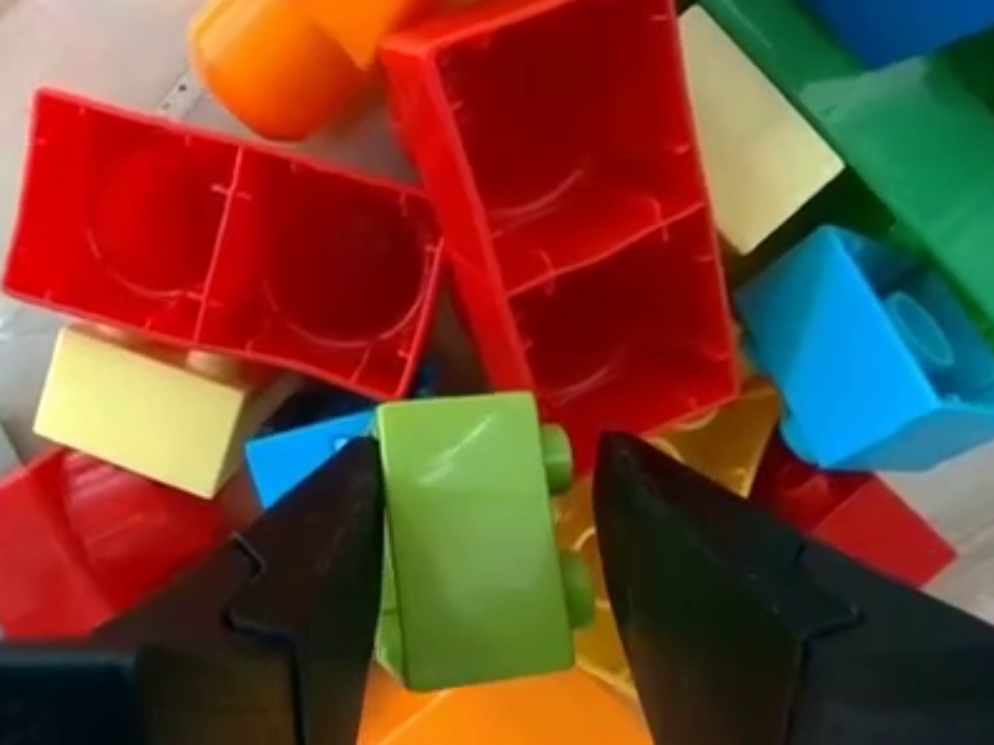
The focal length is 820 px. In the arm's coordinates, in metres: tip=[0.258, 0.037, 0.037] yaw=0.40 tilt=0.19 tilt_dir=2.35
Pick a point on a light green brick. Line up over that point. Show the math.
Light green brick: pixel (478, 528)
Where the gripper would land: (496, 466)
Error right in the image ≈ -0.002 m
Error up in the image ≈ -0.002 m
Image right, in the arm's axes = (cos(yaw), sin(yaw)) = (cos(0.40), sin(0.40)) = (0.921, 0.389)
Image up, in the arm's axes = (-sin(yaw), cos(yaw)) = (-0.389, 0.921)
Move = error right · image right + error up · image up = -0.002 · (0.921, 0.389) + (-0.002) · (-0.389, 0.921) = (-0.001, -0.003) m
New position = tip + move = (0.258, 0.037) + (-0.001, -0.003) = (0.257, 0.034) m
Length of the move = √((-0.001)² + (-0.003)²) = 0.003 m
Lined up before the move (within 0.02 m)? 0.003 < 0.02, so yes
